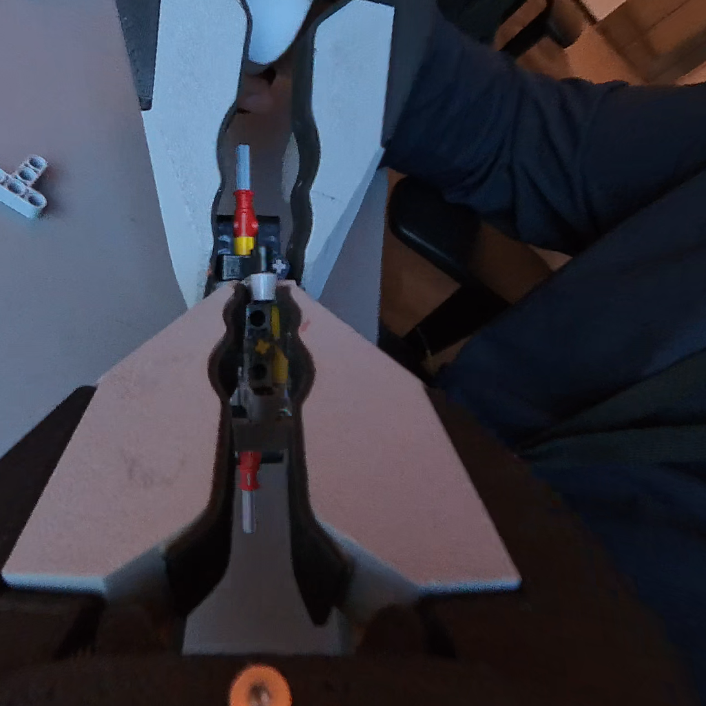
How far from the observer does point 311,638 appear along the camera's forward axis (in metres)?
0.205

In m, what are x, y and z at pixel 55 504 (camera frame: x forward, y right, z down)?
(0.067, -0.042, 0.021)

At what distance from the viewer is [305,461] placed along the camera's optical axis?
8.1 cm

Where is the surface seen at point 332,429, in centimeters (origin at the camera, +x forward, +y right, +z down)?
(8.7, -0.5, 1.3)

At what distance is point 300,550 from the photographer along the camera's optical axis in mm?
77

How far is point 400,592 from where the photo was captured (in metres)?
0.066

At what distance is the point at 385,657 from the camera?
55 mm

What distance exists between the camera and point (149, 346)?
0.327 ft

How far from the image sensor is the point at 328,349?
0.105m

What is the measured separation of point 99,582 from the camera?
0.060 m

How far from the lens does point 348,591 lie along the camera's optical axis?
0.236 feet

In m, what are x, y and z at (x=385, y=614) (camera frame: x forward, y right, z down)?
(0.062, 0.003, 0.030)
